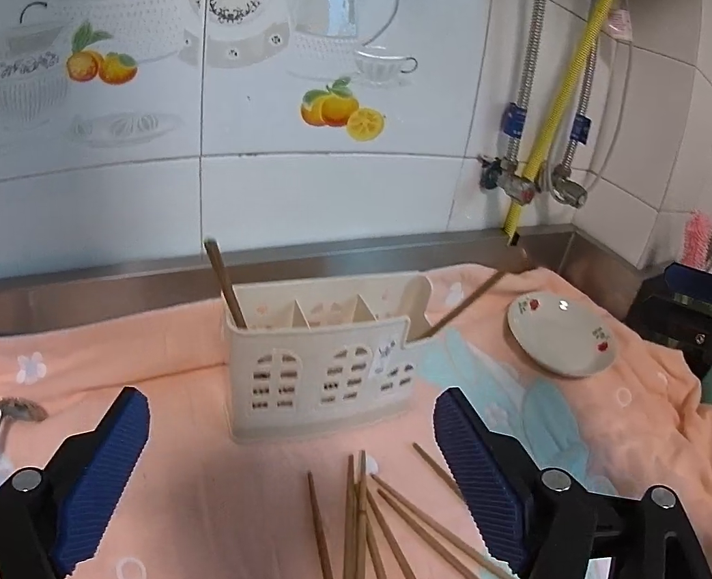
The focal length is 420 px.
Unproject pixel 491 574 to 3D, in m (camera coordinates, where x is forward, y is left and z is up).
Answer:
(0.293, -0.129, -0.247)

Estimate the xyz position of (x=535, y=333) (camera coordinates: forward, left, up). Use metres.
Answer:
(0.588, -0.271, -0.066)

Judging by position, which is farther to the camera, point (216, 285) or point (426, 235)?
point (426, 235)

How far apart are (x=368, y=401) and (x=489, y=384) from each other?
189 millimetres

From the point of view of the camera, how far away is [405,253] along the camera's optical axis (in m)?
0.527

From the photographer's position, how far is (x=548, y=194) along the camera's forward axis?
643 millimetres

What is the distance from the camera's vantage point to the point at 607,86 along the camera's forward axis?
1.873 ft

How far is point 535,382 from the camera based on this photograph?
0.514 metres

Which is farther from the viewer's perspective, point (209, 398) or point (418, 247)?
point (418, 247)

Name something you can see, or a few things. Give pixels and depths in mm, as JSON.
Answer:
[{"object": "peach towel", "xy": [179, 523], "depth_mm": 286}, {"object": "cream plastic utensil holder", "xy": [322, 369], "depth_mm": 343}, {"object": "small white plate", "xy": [561, 335], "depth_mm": 590}, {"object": "metal spoon", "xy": [18, 410], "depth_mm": 291}]

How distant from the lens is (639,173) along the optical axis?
22.42 inches

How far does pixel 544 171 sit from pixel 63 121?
0.624m

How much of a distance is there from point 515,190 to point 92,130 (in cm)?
48.2

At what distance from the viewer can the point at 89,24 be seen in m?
0.247

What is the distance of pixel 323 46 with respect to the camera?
360 millimetres

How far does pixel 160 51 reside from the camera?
293 mm

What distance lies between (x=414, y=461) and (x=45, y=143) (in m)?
0.465
